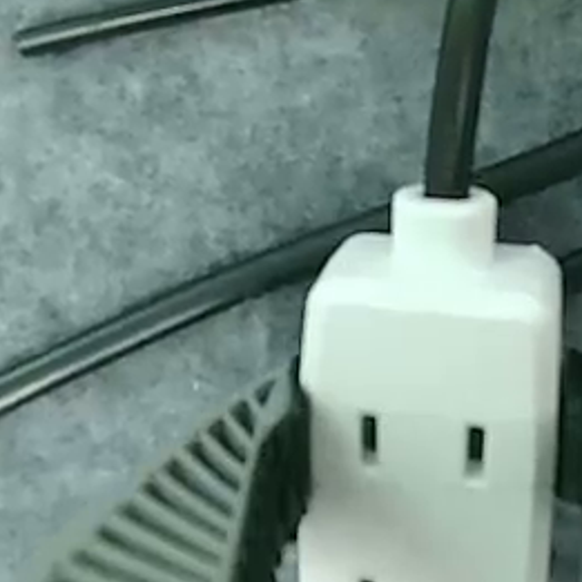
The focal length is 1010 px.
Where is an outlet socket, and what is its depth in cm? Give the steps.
Location: (427, 447)
Edges: (310, 423), (555, 435)
Size in pixels = sqrt((555 - 310)^2 + (435 - 423)^2) = 245 px
Actual size ≈ 2.7 cm
Distance from the camera = focal length * actual size / size in pixels = 1010 * 2.7 / 245 = 11.1 cm
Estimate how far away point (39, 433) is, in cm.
13.1
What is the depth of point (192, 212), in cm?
12.4
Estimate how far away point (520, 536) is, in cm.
11.1
